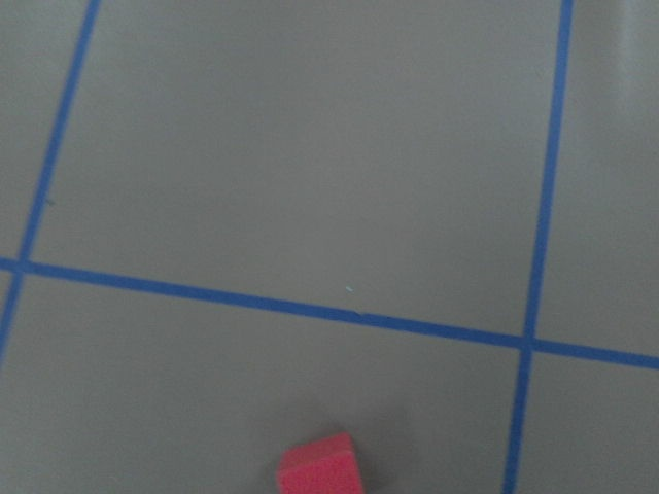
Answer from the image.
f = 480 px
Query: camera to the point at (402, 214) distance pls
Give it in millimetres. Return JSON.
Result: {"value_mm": 398}
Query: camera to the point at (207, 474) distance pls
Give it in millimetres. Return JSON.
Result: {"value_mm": 370}
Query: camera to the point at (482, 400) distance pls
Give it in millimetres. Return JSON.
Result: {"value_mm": 381}
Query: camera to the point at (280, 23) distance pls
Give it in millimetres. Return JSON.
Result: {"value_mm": 418}
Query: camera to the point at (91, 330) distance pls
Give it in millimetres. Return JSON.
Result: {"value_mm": 381}
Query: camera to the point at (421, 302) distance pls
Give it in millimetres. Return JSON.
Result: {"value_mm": 389}
